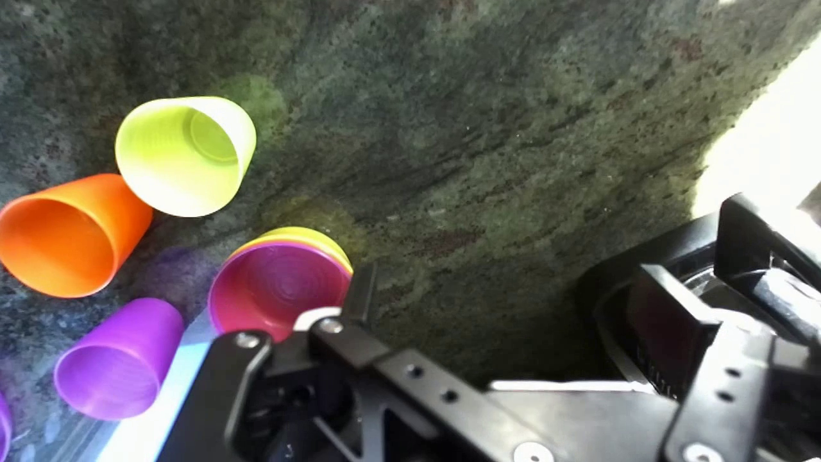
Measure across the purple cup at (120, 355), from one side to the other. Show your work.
Physical span ≈ 7.4 cm
Opposite edges: (97, 326), (155, 399)
Span in the image = √((155 − 97)² + (399 − 326)²) = 93 px
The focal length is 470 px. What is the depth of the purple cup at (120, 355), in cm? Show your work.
Depth = focal length × physical span / span in the image = 470 × 7.4 / 93 = 37.4 cm
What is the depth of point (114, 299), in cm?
43.0
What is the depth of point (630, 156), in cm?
40.9
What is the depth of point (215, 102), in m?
0.33
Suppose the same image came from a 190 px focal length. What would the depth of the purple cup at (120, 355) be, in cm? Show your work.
Depth = focal length × physical span / span in the image = 190 × 7.4 / 93 = 15.1 cm
